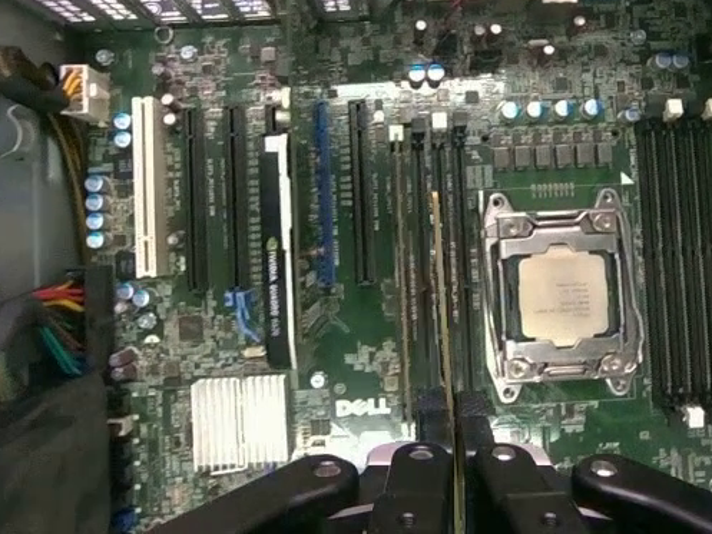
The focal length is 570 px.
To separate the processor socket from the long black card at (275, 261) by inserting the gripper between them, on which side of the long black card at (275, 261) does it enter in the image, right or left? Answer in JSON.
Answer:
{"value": "right"}
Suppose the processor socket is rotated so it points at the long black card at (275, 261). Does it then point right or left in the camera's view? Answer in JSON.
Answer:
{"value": "left"}
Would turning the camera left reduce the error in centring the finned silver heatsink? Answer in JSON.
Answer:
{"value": "yes"}
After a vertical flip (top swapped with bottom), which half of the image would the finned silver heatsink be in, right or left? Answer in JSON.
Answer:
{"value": "left"}
